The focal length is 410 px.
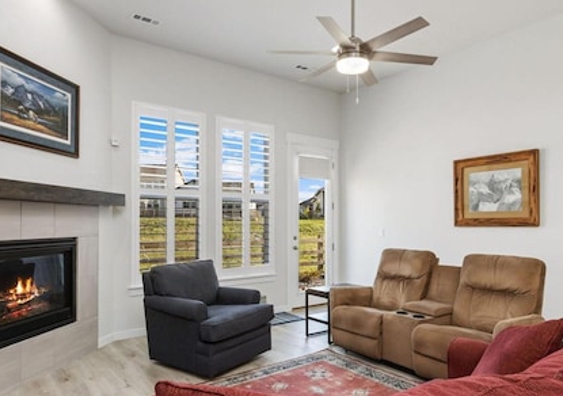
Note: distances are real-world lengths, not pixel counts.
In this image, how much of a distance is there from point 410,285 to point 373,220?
2.01 m

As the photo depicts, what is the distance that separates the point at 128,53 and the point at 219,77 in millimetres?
1098

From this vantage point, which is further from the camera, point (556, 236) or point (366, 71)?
point (556, 236)

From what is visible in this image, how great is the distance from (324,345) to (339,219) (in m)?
2.65

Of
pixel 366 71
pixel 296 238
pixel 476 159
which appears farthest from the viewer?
pixel 296 238

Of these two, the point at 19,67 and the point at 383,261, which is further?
the point at 383,261

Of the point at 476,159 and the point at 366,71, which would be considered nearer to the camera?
the point at 366,71

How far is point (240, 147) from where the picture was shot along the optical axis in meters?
5.48

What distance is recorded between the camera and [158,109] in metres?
4.86

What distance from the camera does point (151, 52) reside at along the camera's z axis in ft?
16.0

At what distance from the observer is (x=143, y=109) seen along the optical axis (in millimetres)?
4762

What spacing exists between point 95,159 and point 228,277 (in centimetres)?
205

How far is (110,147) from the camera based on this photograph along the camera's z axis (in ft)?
14.8

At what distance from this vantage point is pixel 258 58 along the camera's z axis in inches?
208

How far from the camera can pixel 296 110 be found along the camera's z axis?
607 cm

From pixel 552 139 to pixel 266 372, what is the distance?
3.51 metres

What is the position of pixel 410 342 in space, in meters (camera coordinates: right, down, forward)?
(1.05, 1.18, 3.20)

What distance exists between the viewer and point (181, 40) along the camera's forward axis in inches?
187

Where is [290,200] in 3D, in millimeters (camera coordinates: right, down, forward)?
(145, 48, 5898)

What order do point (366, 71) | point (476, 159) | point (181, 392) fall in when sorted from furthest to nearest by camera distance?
point (476, 159), point (366, 71), point (181, 392)

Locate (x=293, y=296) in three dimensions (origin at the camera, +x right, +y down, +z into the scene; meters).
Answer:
(0.18, 1.44, 5.85)

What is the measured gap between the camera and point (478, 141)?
183 inches

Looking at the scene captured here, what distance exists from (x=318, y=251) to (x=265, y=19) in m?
3.34
